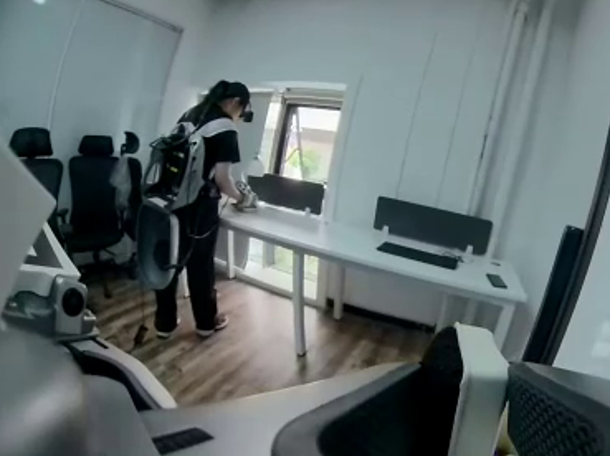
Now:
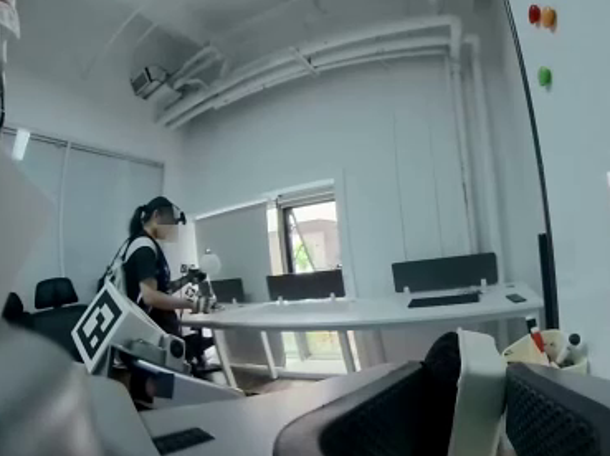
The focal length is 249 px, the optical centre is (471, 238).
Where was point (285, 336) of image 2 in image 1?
[252, 240]
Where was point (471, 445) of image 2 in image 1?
on the gripper
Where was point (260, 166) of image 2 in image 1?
[277, 53]
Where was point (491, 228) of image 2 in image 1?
[499, 195]
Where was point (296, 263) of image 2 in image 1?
[285, 166]
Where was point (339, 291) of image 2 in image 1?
[316, 208]
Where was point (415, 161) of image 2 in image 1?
[442, 93]
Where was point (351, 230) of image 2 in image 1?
[347, 146]
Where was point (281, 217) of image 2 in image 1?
[284, 113]
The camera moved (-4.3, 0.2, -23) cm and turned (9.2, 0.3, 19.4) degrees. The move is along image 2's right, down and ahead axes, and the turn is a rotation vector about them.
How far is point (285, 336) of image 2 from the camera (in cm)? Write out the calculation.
In image 1: (252, 240)
Lens distortion: too large to triangulate
Estimated depth ≈ 206.5 cm
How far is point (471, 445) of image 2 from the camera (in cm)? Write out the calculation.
In image 1: it moves with the camera, so can't triangulate
Estimated depth ≈ 8.8 cm
